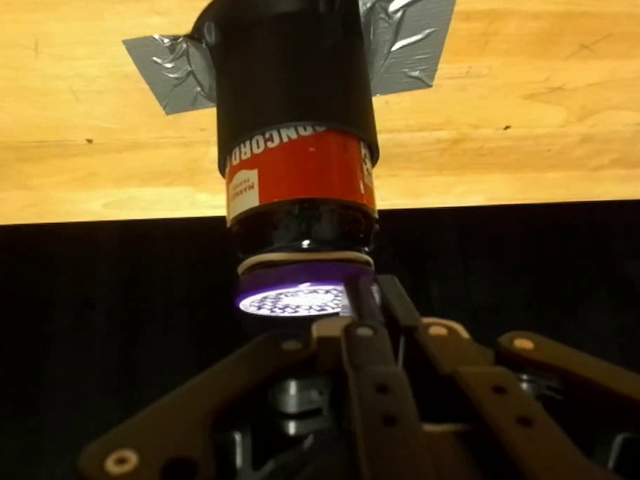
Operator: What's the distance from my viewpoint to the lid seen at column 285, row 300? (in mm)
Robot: 231
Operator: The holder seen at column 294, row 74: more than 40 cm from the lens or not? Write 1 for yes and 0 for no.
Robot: 0
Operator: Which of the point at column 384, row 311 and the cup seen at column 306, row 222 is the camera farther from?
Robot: cup seen at column 306, row 222
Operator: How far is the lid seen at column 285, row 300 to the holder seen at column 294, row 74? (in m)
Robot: 0.101
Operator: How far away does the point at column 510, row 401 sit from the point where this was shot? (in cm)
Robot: 9.7
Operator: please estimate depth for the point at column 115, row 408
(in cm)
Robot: 66.5
